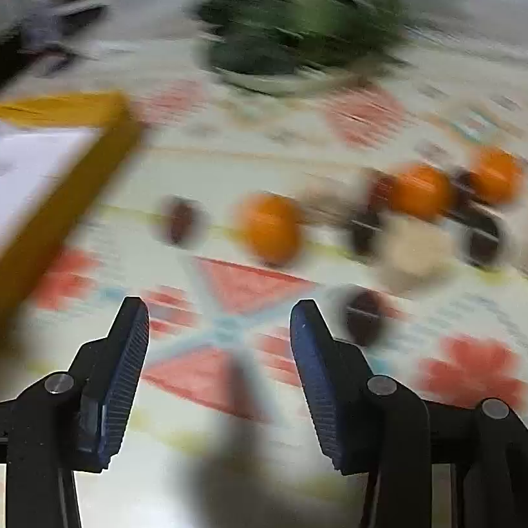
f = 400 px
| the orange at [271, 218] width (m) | 0.031 |
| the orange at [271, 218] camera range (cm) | 19.5 |
